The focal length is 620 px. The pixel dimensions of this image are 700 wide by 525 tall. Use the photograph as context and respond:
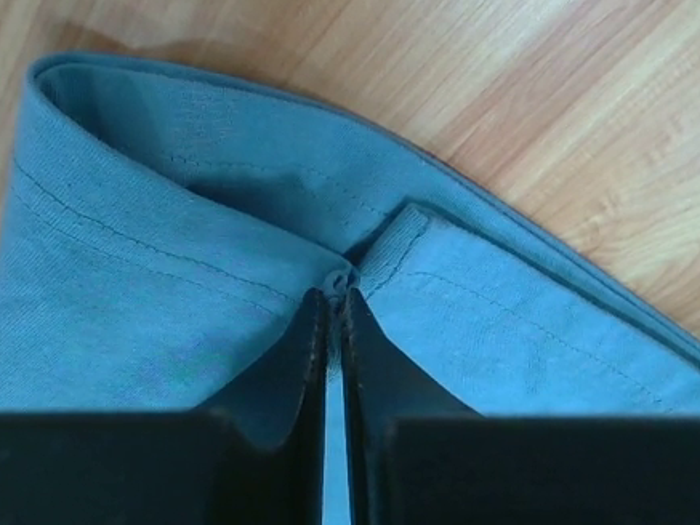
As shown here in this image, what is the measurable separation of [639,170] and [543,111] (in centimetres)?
3.3

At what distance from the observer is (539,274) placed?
168mm

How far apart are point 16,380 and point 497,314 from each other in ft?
0.444

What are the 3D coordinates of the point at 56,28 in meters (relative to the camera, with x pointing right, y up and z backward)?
(-0.061, 0.049, -0.125)

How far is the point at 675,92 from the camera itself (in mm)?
143

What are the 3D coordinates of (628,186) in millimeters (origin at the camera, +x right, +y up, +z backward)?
(72, 20, -160)

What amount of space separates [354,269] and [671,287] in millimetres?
97

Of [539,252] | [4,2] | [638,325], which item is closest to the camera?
[4,2]

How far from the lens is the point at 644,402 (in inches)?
8.08

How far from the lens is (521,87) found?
140 millimetres

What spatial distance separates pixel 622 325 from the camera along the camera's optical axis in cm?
18.2

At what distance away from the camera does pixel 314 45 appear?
13.1 centimetres

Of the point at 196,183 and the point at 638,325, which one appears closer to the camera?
the point at 196,183

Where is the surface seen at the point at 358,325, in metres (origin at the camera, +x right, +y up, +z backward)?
(0.002, -0.012, -0.121)

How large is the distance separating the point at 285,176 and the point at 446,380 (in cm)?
8.7

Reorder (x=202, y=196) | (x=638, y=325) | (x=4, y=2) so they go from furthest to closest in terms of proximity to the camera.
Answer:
(x=638, y=325) → (x=202, y=196) → (x=4, y=2)

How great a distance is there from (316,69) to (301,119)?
0.44 inches

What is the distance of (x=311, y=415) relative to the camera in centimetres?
8.6

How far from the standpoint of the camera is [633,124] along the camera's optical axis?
148 millimetres

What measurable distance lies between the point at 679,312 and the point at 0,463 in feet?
0.649

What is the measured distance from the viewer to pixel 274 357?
0.338 feet

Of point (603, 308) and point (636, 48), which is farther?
point (603, 308)

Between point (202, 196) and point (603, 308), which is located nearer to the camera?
point (202, 196)
